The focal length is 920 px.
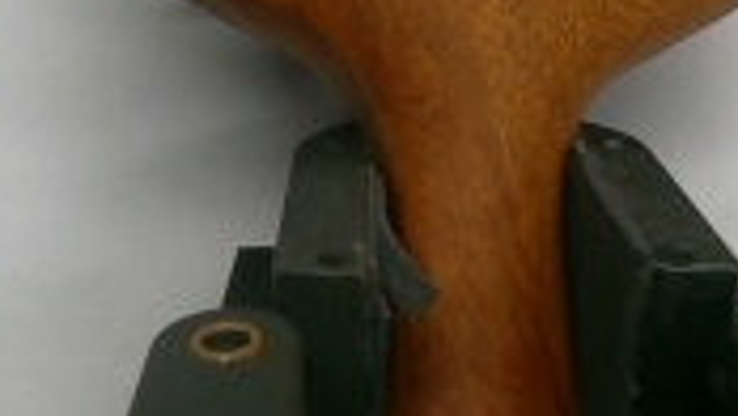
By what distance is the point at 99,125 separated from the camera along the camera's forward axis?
12.2cm

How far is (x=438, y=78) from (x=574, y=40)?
14mm

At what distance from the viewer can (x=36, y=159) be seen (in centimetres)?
12.0

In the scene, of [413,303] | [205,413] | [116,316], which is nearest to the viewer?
[205,413]

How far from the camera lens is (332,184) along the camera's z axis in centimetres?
8.9

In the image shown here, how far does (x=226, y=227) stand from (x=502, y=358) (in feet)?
0.146

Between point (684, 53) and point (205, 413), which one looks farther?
point (684, 53)

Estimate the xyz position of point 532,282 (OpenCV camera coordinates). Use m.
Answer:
(0.016, 0.007, 0.088)

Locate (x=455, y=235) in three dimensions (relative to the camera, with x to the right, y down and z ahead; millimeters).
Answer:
(8, 3, 88)

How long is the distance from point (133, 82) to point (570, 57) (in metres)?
0.062

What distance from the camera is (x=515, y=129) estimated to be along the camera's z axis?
3.48 inches

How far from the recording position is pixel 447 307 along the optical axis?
8.7 centimetres

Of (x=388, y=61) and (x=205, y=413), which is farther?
(x=388, y=61)

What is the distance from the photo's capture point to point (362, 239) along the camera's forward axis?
0.260ft

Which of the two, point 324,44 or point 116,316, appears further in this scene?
point 116,316

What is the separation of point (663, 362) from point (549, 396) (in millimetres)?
13

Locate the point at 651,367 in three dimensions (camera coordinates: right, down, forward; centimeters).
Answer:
(2.4, 1.3, 7.7)

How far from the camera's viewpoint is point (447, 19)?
0.288 ft

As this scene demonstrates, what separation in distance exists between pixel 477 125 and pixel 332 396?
0.029 m

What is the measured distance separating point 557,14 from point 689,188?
0.137 feet

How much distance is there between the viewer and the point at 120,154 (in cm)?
12.0

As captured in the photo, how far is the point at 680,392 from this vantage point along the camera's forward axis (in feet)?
0.256

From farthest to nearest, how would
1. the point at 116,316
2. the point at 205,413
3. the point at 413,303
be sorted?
1. the point at 116,316
2. the point at 413,303
3. the point at 205,413
